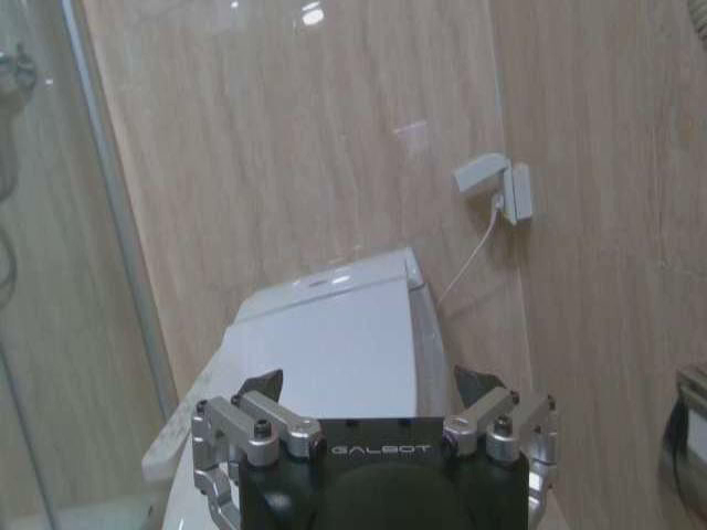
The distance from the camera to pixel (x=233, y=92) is 96.9 cm.
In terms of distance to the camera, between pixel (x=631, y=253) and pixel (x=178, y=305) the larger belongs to pixel (x=178, y=305).
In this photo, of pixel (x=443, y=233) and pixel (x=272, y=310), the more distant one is pixel (x=443, y=233).
